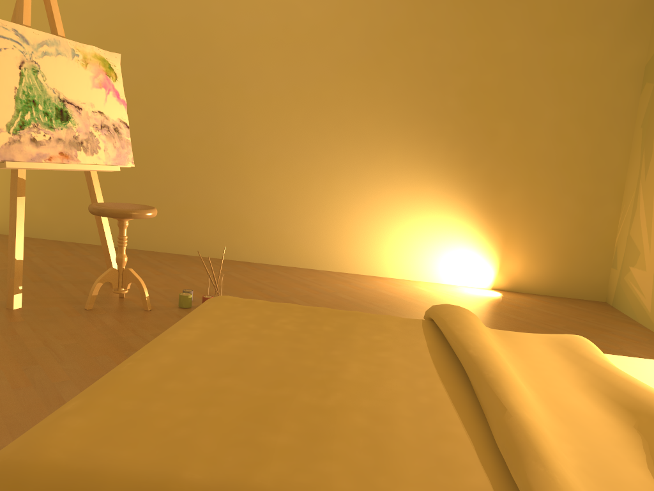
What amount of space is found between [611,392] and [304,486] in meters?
0.77

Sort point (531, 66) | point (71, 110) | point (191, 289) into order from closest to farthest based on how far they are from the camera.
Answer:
1. point (71, 110)
2. point (191, 289)
3. point (531, 66)

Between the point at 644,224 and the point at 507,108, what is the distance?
1289 mm

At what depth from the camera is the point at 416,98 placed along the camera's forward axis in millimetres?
4407

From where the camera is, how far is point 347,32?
14.4 feet

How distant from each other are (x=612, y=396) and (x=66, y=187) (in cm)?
466

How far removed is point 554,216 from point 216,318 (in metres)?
3.54

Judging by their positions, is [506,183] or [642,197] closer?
[642,197]

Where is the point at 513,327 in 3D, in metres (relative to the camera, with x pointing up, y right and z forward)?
(-0.50, 1.13, 3.43)

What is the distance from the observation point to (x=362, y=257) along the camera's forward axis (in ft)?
15.2

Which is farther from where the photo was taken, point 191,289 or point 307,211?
point 307,211

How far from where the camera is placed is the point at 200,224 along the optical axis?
4.73 meters

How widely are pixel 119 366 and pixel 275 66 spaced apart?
3.70 m

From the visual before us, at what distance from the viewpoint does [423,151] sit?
14.6ft

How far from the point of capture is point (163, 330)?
277 centimetres

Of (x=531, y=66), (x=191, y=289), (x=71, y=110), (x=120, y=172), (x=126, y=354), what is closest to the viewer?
(x=126, y=354)

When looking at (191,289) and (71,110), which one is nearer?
(71,110)

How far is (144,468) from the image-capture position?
817 millimetres

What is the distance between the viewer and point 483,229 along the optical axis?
4486mm

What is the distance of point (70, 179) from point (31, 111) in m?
1.95

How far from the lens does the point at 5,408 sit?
1.84 m

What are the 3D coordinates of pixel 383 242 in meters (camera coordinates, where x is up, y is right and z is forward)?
(0.02, 0.46, 4.59)

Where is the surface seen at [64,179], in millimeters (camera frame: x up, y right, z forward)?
(556, -2234, 4814)
